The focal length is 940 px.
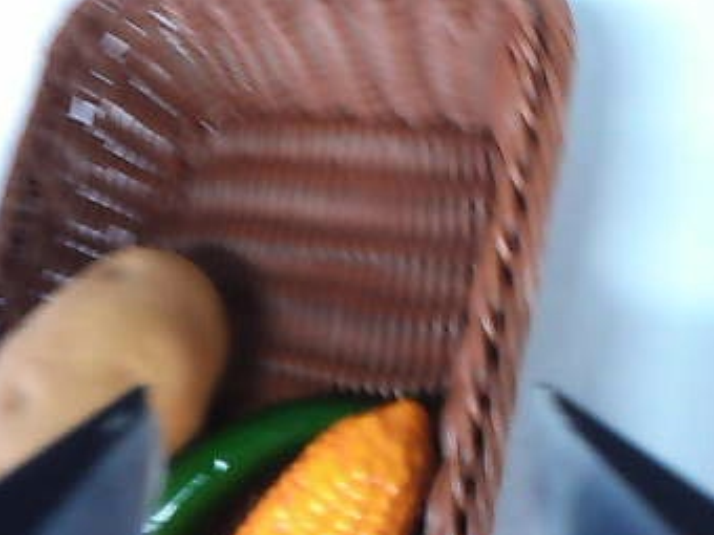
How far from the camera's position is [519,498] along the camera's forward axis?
0.299 m

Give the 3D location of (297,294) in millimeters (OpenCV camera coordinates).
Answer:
(-21, 10, 338)

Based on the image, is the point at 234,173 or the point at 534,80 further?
the point at 234,173

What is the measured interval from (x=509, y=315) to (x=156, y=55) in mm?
181

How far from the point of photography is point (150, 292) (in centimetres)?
29.8

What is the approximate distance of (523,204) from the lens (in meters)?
0.256

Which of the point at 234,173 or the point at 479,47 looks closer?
the point at 479,47

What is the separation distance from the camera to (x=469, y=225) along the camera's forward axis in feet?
1.047

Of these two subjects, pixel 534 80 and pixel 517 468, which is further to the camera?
pixel 517 468

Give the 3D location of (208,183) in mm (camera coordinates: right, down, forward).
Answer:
(-58, -33, 368)

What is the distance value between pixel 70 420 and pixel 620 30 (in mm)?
224

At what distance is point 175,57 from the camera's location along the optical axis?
13.94 inches

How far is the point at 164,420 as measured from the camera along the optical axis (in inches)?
11.50

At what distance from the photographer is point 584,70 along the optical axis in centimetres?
33.1

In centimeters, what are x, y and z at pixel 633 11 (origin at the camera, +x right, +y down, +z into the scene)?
(9.7, -9.0, 33.1)

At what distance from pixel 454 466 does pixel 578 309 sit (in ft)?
0.699

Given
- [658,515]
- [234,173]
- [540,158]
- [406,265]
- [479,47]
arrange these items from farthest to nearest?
[234,173], [406,265], [479,47], [540,158], [658,515]

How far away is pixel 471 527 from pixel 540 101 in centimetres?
18.8

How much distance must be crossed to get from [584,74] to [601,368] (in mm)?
104

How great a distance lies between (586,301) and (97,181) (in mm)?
182

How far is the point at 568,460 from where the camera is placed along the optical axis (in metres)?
0.101

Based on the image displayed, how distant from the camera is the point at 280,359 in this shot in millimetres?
333

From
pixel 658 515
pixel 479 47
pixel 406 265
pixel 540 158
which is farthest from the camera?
pixel 406 265
